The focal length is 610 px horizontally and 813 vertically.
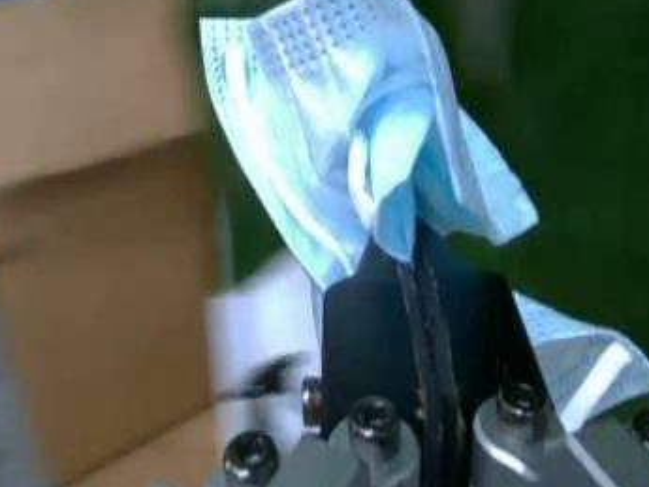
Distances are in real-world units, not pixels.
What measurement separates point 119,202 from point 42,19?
8.24 inches

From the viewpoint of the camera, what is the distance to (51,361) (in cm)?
90.2

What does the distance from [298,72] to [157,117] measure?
728 millimetres

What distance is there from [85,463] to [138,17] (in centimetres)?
52.3

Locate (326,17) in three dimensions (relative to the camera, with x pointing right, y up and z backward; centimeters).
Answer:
(0.1, 3.7, -13.6)

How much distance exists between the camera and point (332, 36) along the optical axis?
136 millimetres

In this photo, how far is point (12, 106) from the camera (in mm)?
758

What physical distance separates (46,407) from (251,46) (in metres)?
0.896

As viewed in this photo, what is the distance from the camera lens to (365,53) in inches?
5.33

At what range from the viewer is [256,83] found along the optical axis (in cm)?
14.0

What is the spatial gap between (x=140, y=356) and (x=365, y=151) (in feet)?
2.967

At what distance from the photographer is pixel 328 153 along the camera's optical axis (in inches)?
5.42

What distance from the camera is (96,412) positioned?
959 millimetres

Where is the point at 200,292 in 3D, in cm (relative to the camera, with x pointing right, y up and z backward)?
(-20.1, -6.0, -100.1)

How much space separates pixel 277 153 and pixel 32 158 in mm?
717

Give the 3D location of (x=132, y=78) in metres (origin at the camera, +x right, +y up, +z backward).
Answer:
(-0.255, 0.165, -0.822)

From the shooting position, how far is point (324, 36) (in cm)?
13.7

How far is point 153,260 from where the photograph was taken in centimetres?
94.4
